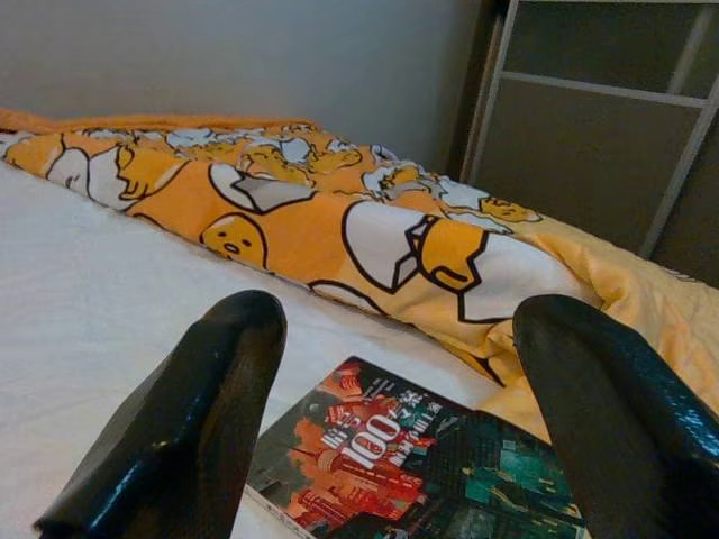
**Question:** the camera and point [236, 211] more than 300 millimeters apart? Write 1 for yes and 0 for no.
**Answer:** 1

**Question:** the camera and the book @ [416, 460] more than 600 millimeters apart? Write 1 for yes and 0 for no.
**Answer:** 0

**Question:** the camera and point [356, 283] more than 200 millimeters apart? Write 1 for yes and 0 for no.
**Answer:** 1

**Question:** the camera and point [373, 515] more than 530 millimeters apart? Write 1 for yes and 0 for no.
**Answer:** 0

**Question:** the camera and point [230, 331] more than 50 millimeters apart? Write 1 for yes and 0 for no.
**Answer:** 1

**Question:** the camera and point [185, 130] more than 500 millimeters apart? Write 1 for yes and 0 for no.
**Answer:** 1

